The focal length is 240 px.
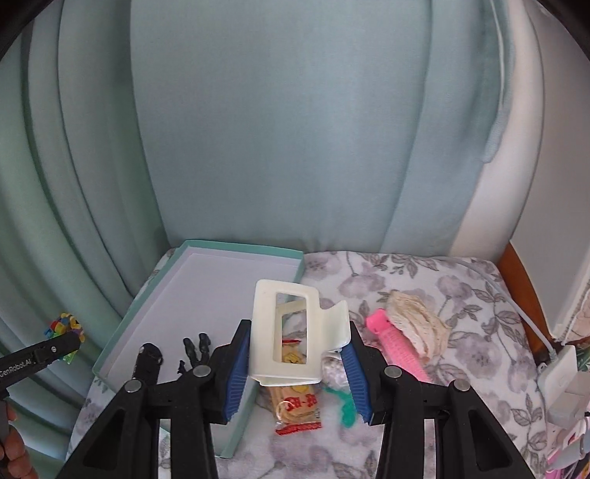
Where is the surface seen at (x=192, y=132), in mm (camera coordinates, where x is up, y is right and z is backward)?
(143, -133, -273)

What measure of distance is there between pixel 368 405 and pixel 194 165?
0.34m

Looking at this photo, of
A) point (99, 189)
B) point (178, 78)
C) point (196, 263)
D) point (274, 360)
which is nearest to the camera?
point (274, 360)

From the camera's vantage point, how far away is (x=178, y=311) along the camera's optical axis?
1.046 feet

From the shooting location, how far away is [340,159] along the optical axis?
0.28 m

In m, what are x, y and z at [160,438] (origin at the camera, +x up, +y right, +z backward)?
(-0.219, -0.153, -0.165)

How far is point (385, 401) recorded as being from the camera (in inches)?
2.39

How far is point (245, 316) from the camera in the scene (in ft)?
0.99

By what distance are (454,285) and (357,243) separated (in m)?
0.17

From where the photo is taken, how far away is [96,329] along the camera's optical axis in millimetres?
257

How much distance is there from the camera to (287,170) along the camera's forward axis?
30.2cm

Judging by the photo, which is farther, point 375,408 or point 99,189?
point 99,189

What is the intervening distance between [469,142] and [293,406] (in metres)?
0.35

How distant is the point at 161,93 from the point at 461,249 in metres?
0.52

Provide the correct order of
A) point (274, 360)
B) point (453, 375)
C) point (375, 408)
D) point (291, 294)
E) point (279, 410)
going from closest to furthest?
point (375, 408) < point (274, 360) < point (291, 294) < point (279, 410) < point (453, 375)

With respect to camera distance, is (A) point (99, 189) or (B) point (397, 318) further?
(A) point (99, 189)

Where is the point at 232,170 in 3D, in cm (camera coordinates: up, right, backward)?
(9.5, -8.4, -30.9)

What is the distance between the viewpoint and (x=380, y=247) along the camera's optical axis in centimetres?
36.7

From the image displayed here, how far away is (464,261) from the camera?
336 millimetres

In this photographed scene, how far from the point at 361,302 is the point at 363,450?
0.631 ft

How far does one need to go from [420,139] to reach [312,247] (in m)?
0.23

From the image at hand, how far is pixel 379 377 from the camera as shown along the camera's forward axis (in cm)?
7.0

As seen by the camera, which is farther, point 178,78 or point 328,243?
point 328,243
